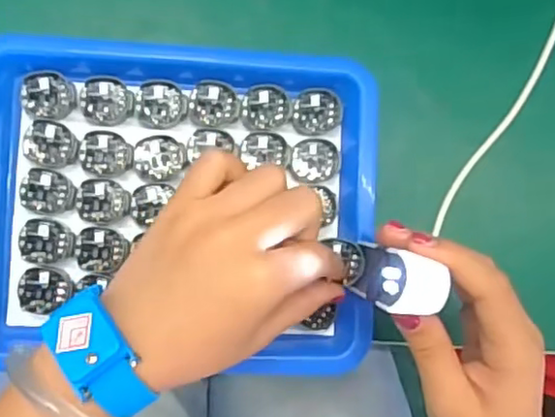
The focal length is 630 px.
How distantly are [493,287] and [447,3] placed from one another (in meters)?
0.193

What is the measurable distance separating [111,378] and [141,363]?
0.044 ft

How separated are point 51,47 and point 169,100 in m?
0.071

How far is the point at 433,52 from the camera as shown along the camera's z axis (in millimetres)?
389

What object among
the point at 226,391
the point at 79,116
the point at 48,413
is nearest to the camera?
the point at 48,413

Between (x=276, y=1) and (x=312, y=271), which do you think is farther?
(x=276, y=1)

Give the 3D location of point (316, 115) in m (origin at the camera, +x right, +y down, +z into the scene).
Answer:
(0.022, -0.053, 0.364)

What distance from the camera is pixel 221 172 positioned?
0.956 ft

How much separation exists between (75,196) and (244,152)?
0.096 m

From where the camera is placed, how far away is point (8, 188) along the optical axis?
34.9 centimetres

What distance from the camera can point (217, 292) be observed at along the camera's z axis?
262 mm

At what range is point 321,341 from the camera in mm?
367

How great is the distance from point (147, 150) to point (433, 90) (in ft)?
0.579

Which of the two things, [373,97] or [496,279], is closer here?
[496,279]

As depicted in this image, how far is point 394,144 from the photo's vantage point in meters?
0.384

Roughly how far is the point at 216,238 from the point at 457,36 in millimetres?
216

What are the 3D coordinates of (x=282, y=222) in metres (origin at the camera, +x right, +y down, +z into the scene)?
(0.002, 0.006, 0.280)

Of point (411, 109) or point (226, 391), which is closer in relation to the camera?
point (411, 109)

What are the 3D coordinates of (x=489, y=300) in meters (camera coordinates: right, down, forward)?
(0.093, 0.040, 0.279)

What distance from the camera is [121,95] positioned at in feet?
1.143

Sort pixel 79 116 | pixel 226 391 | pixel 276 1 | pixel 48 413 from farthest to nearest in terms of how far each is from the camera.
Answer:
pixel 226 391 → pixel 276 1 → pixel 79 116 → pixel 48 413

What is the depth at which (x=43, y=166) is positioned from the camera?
1.120 feet

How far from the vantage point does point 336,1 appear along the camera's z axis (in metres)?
0.384
